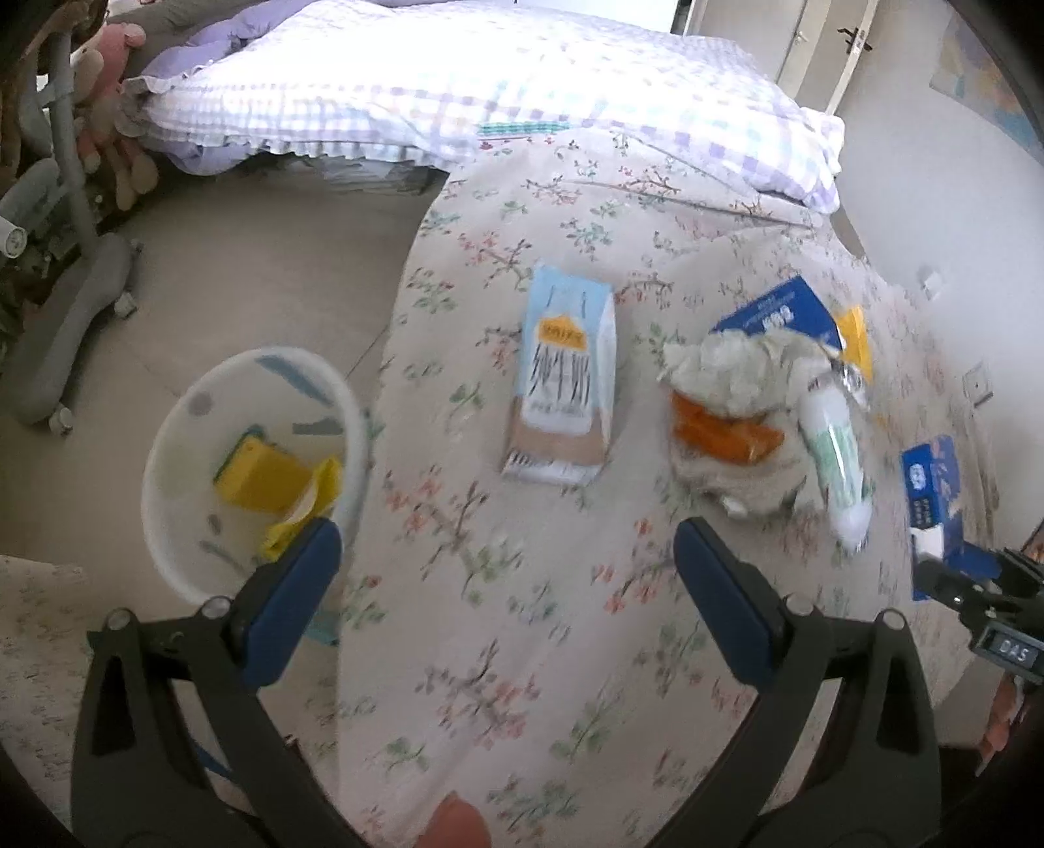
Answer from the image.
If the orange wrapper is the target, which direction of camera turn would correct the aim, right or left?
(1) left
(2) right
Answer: 2
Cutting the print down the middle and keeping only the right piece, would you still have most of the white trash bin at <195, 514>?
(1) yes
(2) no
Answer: 2
